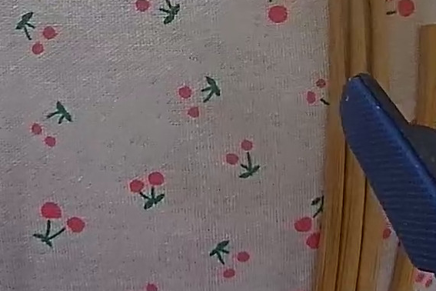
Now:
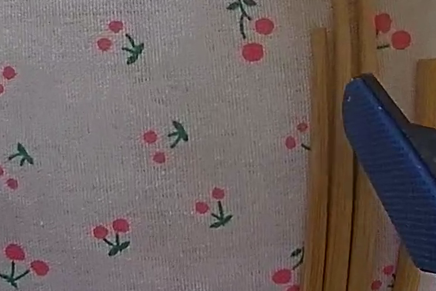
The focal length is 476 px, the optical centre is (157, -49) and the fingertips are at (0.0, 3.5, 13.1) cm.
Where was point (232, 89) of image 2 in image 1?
[260, 47]
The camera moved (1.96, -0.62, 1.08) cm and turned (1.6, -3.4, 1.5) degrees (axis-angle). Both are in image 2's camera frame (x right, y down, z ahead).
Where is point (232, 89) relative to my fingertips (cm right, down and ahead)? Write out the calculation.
Same point in image 1: (260, 47)
Lens distortion: small
With the camera's turn undone = (260, 47) rotated by (-1.6, 3.4, -1.5) degrees = (293, 59)
Disparity in x = 293 - 232 = 61 px
Pixels from centre = 293 - 157 = 136 px
Depth = (focal length * move right - pixels from centre * move ahead) / disparity = (476 * 1.96 - 136 * 1.08) / 61 = (932.96 - 146.88) / 61 = 786.08 / 61 = 12.9 cm
Right of the camera ≈ 2.1 cm
Down from the camera ≈ 3.9 cm
From the fingertips = (right, down, depth) - fingertips = (2.1, 3.9, 12.9) - (0.0, 3.5, 13.1) = (2.1, 0.4, -0.2) cm
Between the fingers? maybe
